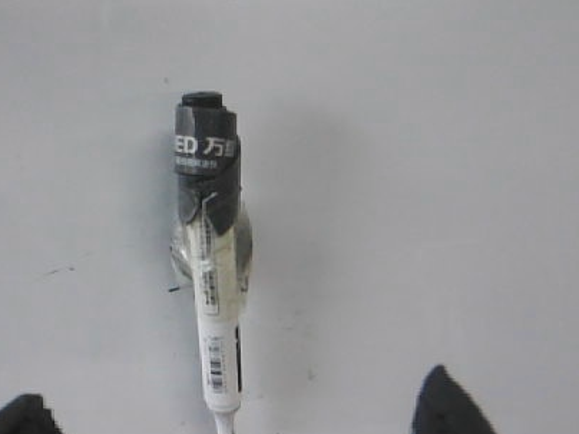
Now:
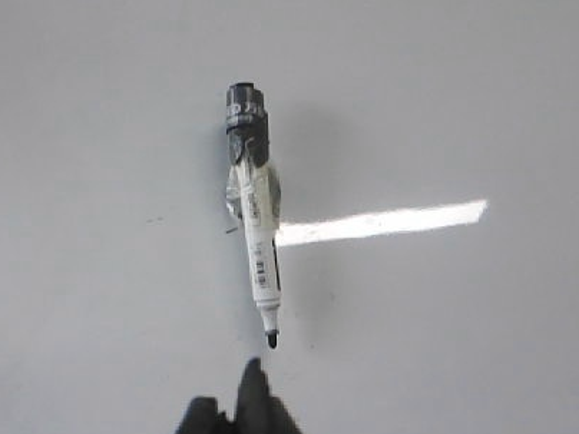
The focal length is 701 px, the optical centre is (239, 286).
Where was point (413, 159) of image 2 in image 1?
[451, 201]
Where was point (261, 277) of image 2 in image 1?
[216, 379]
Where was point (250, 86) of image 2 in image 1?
[215, 104]
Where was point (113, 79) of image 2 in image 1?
out of view
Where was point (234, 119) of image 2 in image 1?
[187, 162]
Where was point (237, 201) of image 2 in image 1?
[187, 267]
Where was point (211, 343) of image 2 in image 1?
[144, 429]
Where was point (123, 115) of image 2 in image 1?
[8, 110]
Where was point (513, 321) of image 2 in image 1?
[541, 413]
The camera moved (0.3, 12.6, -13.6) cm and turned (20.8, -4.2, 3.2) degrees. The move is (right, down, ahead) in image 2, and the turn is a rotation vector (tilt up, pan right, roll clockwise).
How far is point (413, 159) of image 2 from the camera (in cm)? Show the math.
In image 1: (451, 201)
Lens distortion: small
With the camera's turn undone = (451, 201) rotated by (-20.8, 4.2, -3.2) degrees = (516, 446)
Parallax in y = 446 − 159 = 287 px
Pixels from centre = 446 − 286 = 160 px
Depth = (focal length × move down − pixels from centre × move ahead) ÷ parallax = (701 × 12.6 − 160 × (-13.6)) ÷ 287 = (8832.6 − (-2176)) ÷ 287 = 11008.6 ÷ 287 = 38.4 cm
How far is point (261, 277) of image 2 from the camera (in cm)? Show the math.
In image 1: (216, 379)
Lens distortion: small
With the camera's turn undone = (216, 379) rotated by (-20.8, 4.2, -3.2) degrees = (282, 664)
Parallax in y = 664 − 277 = 387 px
Pixels from centre = 664 − 286 = 378 px
Depth = (focal length × move down − pixels from centre × move ahead) ÷ parallax = (701 × 12.6 − 378 × (-13.6)) ÷ 387 = (8832.6 − (-5140.8)) ÷ 387 = 13973.4 ÷ 387 = 36.1 cm
